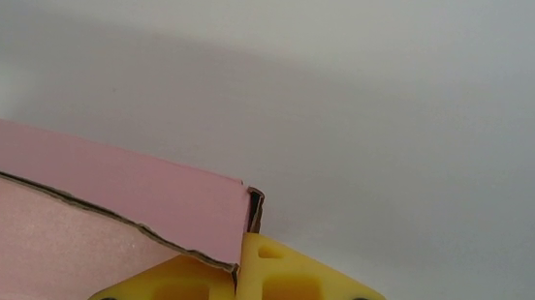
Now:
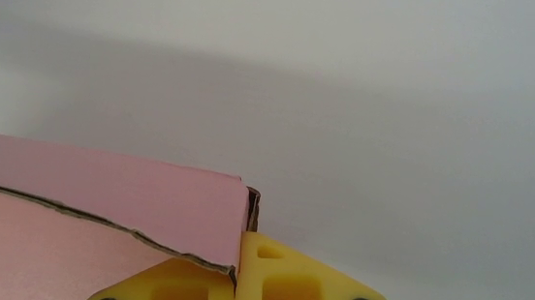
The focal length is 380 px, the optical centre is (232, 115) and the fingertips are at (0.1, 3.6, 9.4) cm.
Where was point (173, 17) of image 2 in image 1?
[161, 4]
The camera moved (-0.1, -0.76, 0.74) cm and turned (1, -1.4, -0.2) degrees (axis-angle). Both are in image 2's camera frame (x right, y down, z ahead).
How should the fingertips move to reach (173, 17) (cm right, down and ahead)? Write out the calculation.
Same point in image 1: (161, 4)
Lens distortion: small
Corrected for the turn = (161, 4) rotated by (-1, 1.4, 0.2) degrees = (171, 11)
Parallax in y = 11 - 17 = -6 px, too small to triangulate
Estimated depth ≈ 23.3 cm
Right of the camera = (x - centre x) × depth / focal length = (173 - 232) × 23.3 / 380 = -3.6 cm
Down from the camera = (y - centre y) × depth / focal length = (17 - 115) × 23.3 / 380 = -6.0 cm
Offset = (right, down, depth) - fingertips = (-3.6, -6.0, 23.3) - (0.1, 3.6, 9.4) = (-3.7, -9.6, 13.9) cm
Would closing now pinch that exact spot? no
